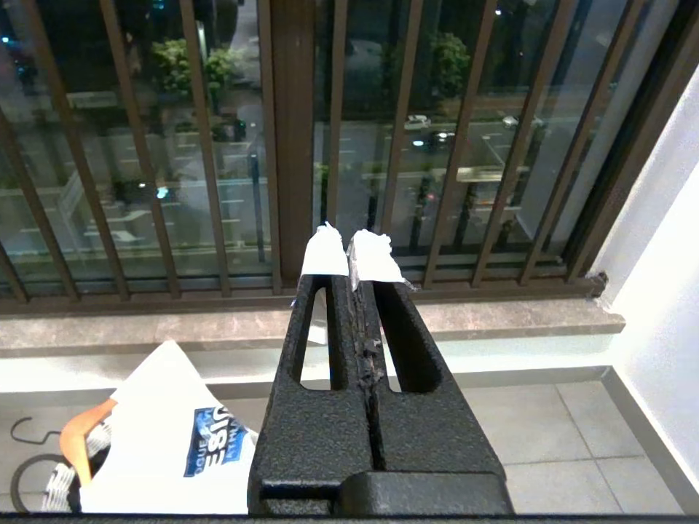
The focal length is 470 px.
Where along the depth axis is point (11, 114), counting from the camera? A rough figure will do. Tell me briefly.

Point (11, 114) sits 82 cm from the camera.

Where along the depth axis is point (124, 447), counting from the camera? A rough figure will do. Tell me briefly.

Point (124, 447) sits 85 cm from the camera.

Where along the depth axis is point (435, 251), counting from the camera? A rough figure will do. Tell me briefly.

Point (435, 251) sits 114 cm from the camera.

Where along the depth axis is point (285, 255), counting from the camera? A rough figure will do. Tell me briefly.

Point (285, 255) sits 111 cm from the camera.

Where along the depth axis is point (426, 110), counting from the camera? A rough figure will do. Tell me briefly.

Point (426, 110) sits 92 cm from the camera.

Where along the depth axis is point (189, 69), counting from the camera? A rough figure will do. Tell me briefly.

Point (189, 69) sits 82 cm from the camera.

